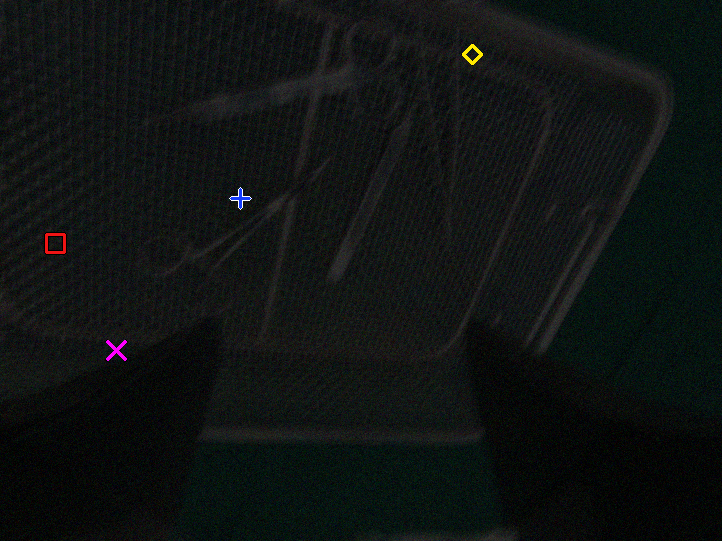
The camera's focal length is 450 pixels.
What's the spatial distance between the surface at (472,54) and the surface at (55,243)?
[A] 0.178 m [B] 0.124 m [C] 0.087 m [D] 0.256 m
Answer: [D] 0.256 m
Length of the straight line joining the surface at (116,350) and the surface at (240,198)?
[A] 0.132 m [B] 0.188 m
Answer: [A] 0.132 m
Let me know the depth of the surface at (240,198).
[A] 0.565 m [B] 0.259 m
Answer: [B] 0.259 m
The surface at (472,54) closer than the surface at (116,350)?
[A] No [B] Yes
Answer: [B] Yes
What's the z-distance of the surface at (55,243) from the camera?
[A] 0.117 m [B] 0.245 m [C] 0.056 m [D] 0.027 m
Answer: [B] 0.245 m
